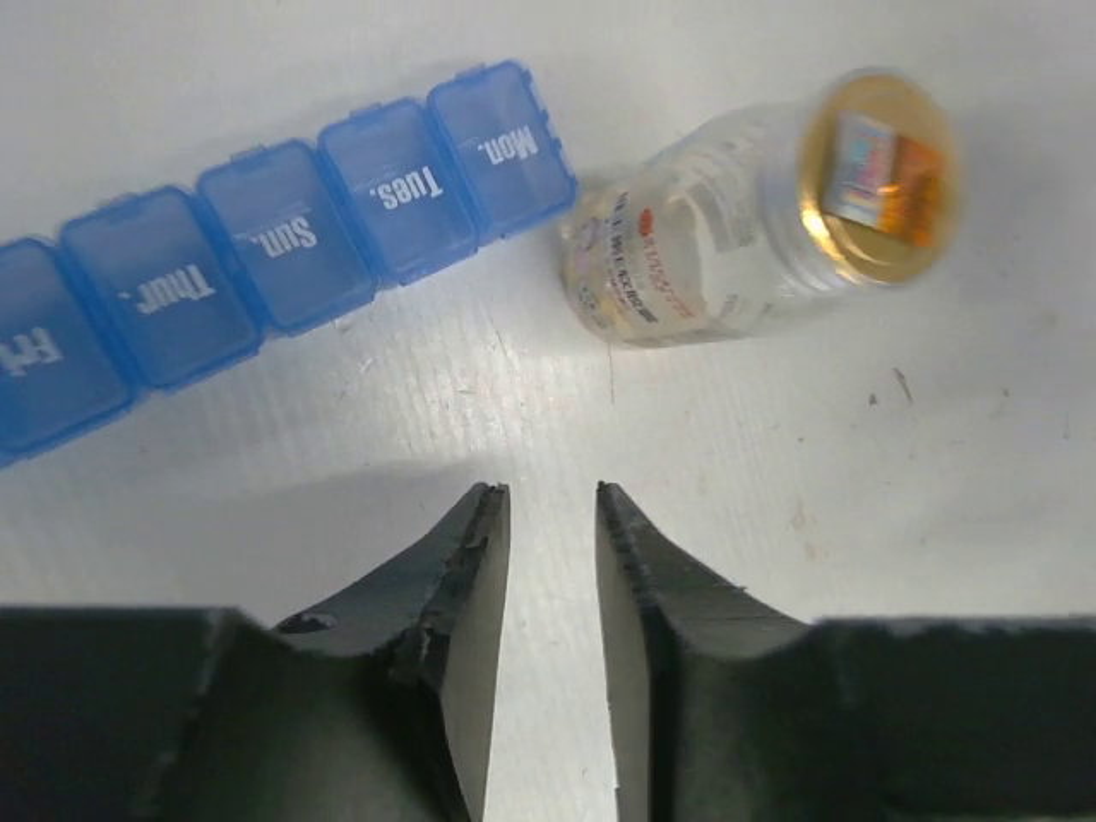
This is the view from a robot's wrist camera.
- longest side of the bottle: 10 cm
